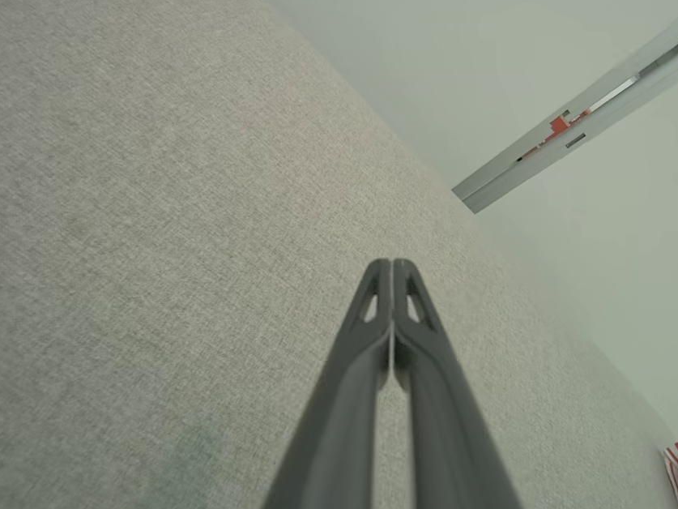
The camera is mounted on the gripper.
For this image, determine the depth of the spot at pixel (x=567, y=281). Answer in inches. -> 32.0 in
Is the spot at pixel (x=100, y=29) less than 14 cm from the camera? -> No
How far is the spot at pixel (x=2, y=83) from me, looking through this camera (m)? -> 0.174 m
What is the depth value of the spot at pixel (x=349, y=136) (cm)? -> 33.7 cm
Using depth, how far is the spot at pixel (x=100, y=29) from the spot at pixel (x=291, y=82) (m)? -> 0.135 m
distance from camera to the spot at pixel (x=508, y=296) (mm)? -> 377 mm
